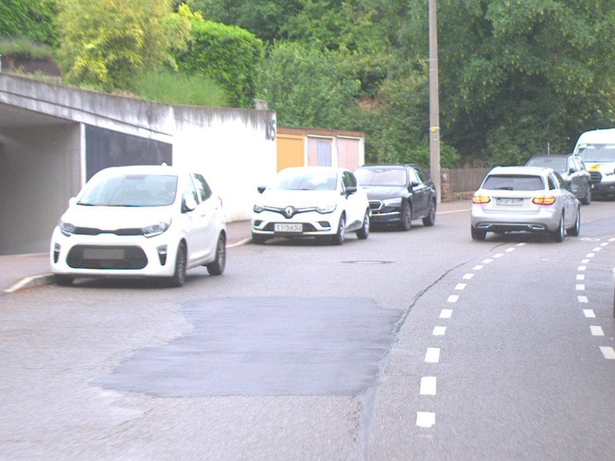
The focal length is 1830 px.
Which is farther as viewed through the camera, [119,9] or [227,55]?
[227,55]

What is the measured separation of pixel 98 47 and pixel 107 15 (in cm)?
109

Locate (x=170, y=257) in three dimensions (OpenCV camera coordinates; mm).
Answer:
(-1651, 327, 22097)

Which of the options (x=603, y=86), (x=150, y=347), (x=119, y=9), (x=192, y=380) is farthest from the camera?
(x=603, y=86)

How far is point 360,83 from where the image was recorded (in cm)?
6643

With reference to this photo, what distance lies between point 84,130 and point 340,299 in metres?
13.1

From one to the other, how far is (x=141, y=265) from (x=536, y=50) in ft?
155

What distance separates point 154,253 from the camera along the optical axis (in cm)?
2199

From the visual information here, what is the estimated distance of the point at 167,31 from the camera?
42.3 metres

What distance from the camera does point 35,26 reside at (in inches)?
1799

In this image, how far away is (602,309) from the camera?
2078 cm

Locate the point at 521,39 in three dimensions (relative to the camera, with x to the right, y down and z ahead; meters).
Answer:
(8.06, -7.15, 68.91)

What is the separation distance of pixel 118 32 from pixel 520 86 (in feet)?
105

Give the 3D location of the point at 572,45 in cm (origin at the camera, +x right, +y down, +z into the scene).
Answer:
(978, -682, 6762)

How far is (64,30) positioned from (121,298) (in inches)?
1047

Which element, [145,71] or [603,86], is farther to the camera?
[603,86]

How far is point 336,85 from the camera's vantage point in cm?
6786

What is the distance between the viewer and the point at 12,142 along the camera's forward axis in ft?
112

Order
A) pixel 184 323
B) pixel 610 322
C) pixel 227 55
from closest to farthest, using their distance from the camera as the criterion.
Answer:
pixel 184 323 → pixel 610 322 → pixel 227 55

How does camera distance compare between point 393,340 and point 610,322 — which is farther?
point 610,322

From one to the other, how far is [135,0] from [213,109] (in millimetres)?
3884

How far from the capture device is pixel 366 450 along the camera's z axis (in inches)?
396

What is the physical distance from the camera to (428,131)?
70475 mm
